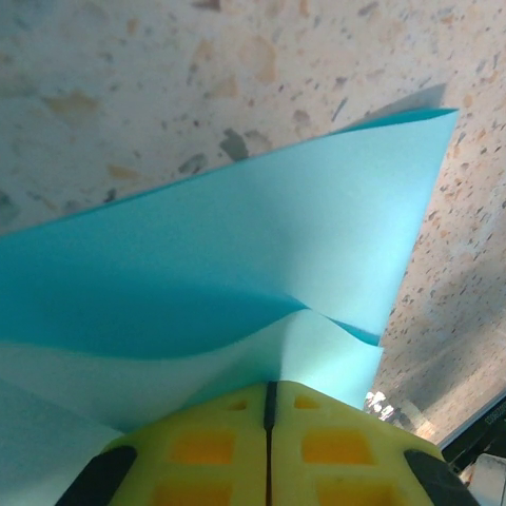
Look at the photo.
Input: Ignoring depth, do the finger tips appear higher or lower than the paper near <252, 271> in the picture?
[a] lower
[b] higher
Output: a
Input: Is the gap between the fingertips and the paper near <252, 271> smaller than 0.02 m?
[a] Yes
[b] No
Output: b
